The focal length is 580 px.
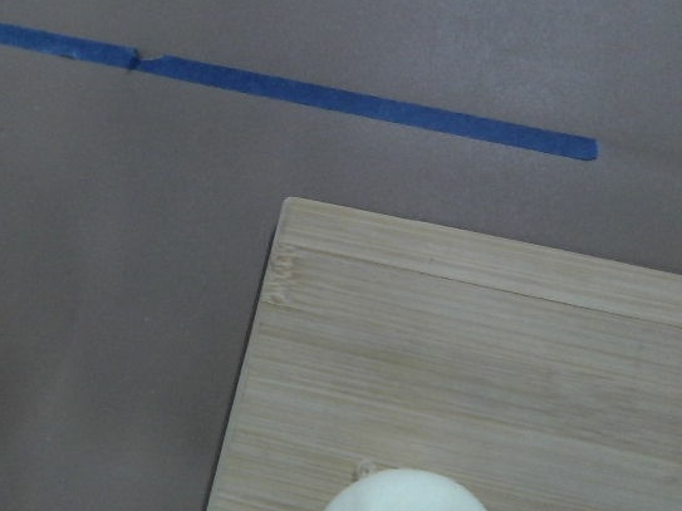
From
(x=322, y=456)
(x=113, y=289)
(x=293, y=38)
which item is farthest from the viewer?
(x=293, y=38)

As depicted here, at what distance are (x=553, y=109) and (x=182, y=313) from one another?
172 mm

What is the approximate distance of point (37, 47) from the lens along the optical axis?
0.806 ft

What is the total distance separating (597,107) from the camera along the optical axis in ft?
0.805

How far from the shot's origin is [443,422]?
0.202 meters

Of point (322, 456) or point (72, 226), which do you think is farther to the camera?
point (72, 226)

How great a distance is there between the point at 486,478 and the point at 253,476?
7.9 centimetres

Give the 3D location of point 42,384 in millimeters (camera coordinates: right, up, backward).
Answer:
(-114, -49, -217)

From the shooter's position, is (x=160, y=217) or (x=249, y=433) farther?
(x=160, y=217)

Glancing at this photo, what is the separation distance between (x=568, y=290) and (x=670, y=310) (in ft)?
0.120

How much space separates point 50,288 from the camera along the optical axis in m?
0.225

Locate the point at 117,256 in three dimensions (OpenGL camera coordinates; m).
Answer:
(-0.089, -0.001, -0.228)

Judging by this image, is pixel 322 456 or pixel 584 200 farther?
pixel 584 200

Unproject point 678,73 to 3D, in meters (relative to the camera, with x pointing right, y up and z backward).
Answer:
(0.142, 0.076, -0.248)

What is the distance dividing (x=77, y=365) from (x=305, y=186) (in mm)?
113

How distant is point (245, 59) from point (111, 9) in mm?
64

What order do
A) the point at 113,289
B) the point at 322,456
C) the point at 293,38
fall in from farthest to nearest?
the point at 293,38, the point at 113,289, the point at 322,456

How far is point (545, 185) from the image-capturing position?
0.779 feet

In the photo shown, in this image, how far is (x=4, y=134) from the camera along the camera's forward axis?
0.779 ft

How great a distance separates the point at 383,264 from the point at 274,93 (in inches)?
3.50

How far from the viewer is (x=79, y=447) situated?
0.698 feet

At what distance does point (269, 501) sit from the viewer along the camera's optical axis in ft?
0.641

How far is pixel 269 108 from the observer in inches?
9.54
